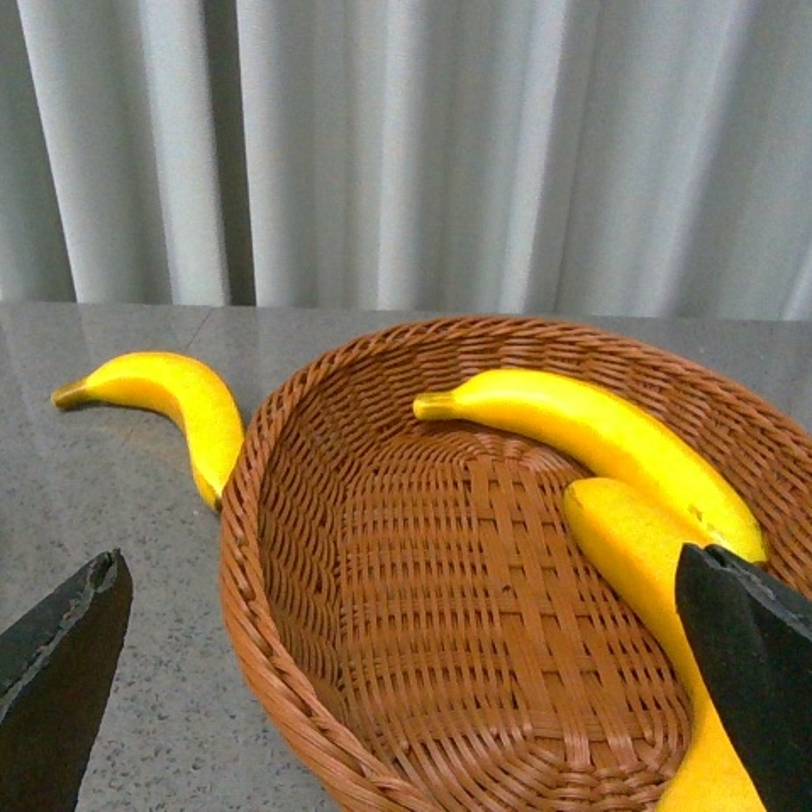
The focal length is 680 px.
(1) What forward advance puts the fingertips level with the half-hidden banana at 555,409? Answer in m. No need to be exact.
Solution: 0.25 meters
(2) how much do we shift the wrist sideways to center the fingers on the half-hidden banana at 555,409
Answer in m. No need to be exact.
Solution: 0.12 meters to the right
(3) Fingertips to the basket at 434,646: how far? Answer in m. No need to be exact.
Solution: 0.02 meters
